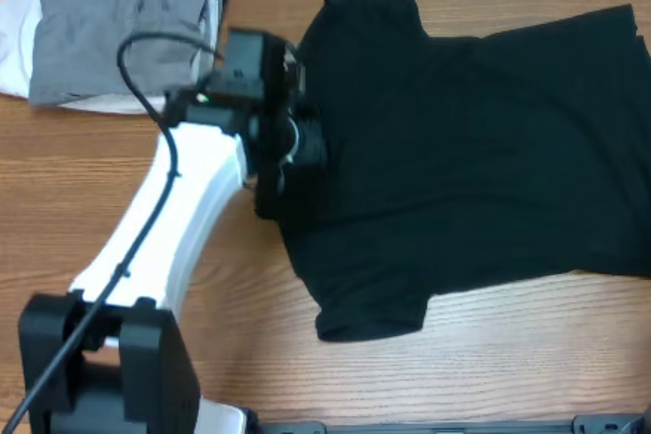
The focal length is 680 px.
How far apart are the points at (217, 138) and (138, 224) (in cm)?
9.8
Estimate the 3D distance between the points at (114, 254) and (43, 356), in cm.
7.6
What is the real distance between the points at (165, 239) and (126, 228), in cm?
3.0
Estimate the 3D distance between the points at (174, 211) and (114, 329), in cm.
9.0
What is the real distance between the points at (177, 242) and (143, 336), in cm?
8.0
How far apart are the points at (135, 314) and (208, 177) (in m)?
0.130
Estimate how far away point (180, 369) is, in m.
0.446
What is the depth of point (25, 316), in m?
0.417
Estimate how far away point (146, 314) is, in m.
0.423
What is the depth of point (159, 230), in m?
0.475
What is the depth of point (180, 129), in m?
0.549
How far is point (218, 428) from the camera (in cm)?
62.3
